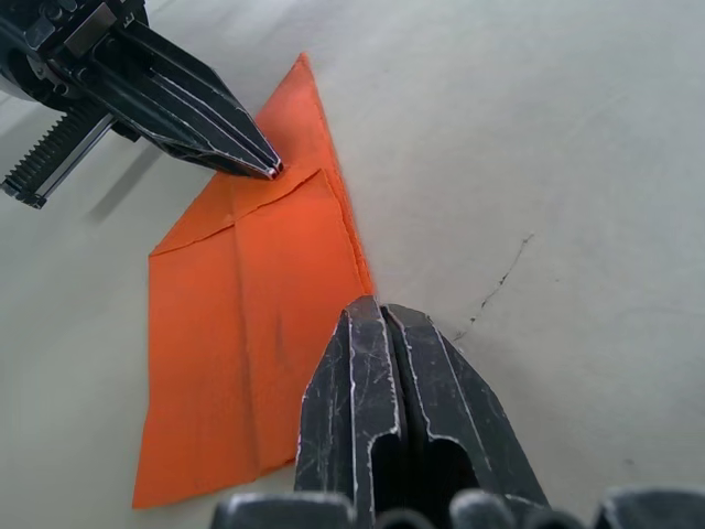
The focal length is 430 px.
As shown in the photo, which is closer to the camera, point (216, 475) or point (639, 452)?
point (639, 452)

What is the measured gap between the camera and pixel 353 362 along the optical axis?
0.226ft

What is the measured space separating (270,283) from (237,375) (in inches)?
1.03

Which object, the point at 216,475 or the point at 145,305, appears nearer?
the point at 216,475

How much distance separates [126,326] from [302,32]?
0.141m

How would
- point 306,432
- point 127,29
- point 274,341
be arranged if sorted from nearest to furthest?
point 306,432 < point 274,341 < point 127,29

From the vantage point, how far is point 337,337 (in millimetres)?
79

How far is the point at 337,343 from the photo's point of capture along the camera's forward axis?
0.252 ft

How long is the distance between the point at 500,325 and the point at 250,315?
2.65 inches

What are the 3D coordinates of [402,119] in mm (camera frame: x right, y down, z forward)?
(16, -45, 139)

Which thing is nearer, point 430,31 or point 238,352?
point 238,352

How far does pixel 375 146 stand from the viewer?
0.137 metres

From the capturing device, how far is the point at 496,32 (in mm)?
143

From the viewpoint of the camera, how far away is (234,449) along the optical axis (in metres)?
0.102

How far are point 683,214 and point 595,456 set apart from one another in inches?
2.25

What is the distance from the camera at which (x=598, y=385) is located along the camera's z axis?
0.084m

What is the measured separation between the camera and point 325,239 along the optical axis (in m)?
0.125

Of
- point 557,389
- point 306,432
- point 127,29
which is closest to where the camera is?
point 306,432

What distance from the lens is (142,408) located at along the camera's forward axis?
0.119 m

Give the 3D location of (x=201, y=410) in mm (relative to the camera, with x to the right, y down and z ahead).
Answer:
(-40, 39, 111)

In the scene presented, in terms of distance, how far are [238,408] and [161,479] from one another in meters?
0.026

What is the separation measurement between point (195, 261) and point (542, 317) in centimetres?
10.3

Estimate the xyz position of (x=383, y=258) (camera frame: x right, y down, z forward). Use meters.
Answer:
(0.008, -0.001, 0.116)
